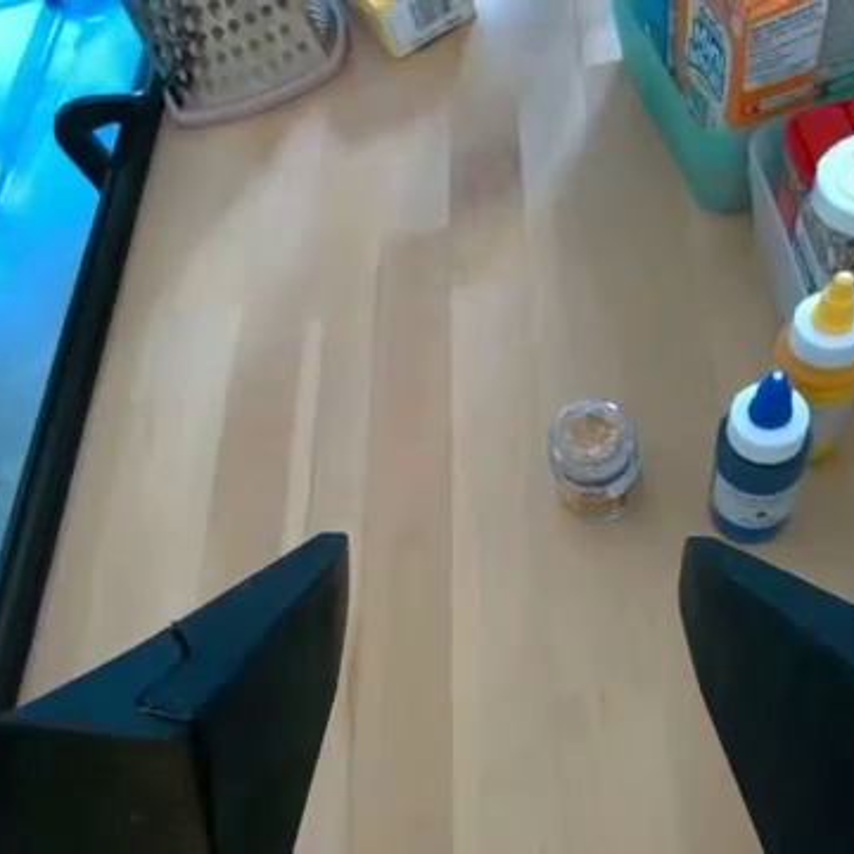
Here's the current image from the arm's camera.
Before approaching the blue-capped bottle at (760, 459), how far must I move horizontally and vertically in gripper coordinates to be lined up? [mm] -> Right 105 millimetres; down 48 millimetres.
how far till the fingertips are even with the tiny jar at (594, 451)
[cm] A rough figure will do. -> ~21 centimetres.
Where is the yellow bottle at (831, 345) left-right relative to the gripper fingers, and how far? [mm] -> Right 133 millimetres.
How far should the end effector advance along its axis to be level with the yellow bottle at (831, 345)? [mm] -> ~180 millimetres.
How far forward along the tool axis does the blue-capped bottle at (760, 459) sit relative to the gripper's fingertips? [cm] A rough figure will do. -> ~16 centimetres.
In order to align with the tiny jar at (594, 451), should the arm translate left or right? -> Right.
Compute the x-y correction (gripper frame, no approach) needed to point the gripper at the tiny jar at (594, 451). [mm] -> Right 55 millimetres; down 64 millimetres.
